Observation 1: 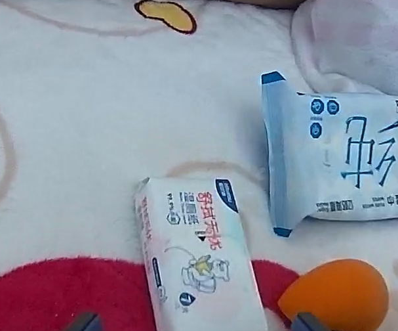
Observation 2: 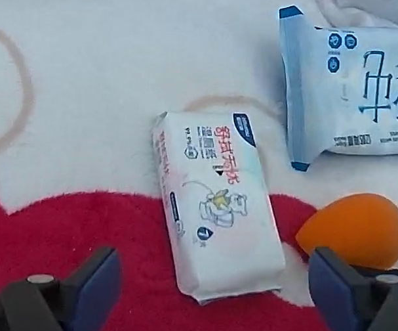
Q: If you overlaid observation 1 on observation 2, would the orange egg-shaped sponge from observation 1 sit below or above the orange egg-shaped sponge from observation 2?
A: below
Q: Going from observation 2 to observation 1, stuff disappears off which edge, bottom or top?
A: bottom
